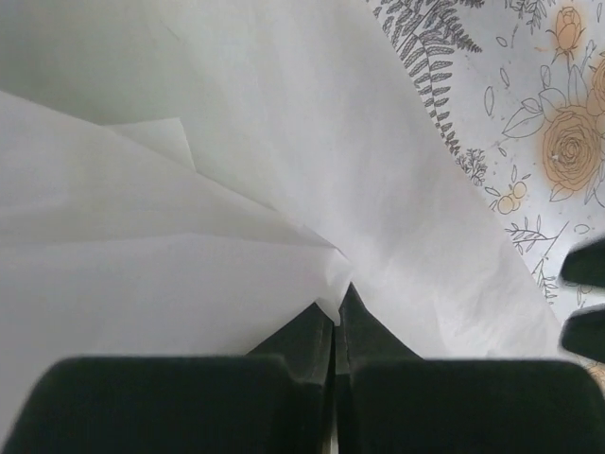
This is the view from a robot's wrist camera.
<question>From the camera, how far is point <531, 239>?
A) 40.2 centimetres
B) 175.2 centimetres
C) 19.3 centimetres
D) 83.9 centimetres</question>
<answer>C) 19.3 centimetres</answer>
<question>Depth to point <20, 149>, please.
A) 41.9 centimetres
B) 13.0 centimetres
C) 23.3 centimetres</question>
<answer>B) 13.0 centimetres</answer>
<question>From the camera, how far is point <429, 323>?
A) 35.0 centimetres
B) 18.1 centimetres</question>
<answer>B) 18.1 centimetres</answer>
<question>Which of the paper at <129, 189> and point <538, 119> is at the front, depth-wise?
A) the paper at <129, 189>
B) point <538, 119></question>
<answer>A) the paper at <129, 189></answer>
<question>Using depth, how far is point <429, 323> from the paper at <129, 189>?
A) 1.8 centimetres
B) 3.6 centimetres
C) 6.9 centimetres
D) 13.5 centimetres</question>
<answer>D) 13.5 centimetres</answer>
<question>I'd like the distance from the camera to point <51, 201>.
A) 13.4 centimetres
B) 7.6 centimetres
C) 23.7 centimetres
D) 42.0 centimetres</question>
<answer>A) 13.4 centimetres</answer>
